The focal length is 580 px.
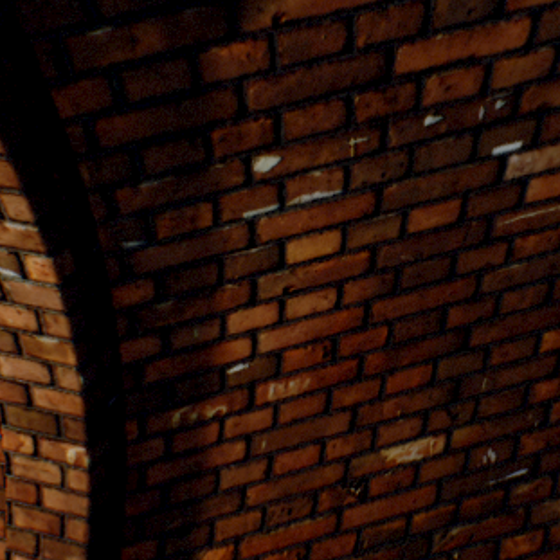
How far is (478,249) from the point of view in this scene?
1.64 m

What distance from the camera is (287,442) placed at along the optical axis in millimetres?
1889

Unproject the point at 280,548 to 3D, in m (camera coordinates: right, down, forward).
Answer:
(0.01, 0.90, 1.97)

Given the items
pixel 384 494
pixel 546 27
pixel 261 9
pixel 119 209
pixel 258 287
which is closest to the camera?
pixel 261 9

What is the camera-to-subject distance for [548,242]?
5.39 feet

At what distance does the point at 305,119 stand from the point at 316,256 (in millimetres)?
403

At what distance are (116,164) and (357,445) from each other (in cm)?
114

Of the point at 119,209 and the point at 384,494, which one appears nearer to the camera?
the point at 119,209

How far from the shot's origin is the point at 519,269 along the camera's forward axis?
1678 mm

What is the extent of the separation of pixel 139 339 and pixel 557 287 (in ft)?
4.18

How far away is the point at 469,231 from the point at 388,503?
97cm

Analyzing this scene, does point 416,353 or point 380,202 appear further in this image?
point 416,353

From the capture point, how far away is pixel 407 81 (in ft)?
4.38

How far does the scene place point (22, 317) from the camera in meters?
1.53

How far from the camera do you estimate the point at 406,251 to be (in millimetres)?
1631

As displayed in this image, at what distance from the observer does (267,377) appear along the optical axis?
1809 mm

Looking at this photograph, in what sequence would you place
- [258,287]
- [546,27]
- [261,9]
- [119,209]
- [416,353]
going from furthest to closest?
[416,353]
[258,287]
[119,209]
[546,27]
[261,9]

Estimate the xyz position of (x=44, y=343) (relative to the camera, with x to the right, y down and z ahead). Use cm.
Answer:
(-58, 16, 156)

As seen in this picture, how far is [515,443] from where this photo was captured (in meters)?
1.88

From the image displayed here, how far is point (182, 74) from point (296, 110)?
0.26 metres

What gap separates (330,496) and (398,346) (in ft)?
1.87

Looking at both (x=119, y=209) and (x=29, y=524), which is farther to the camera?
(x=29, y=524)

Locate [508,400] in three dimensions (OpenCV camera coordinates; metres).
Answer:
(0.77, 0.40, 1.84)
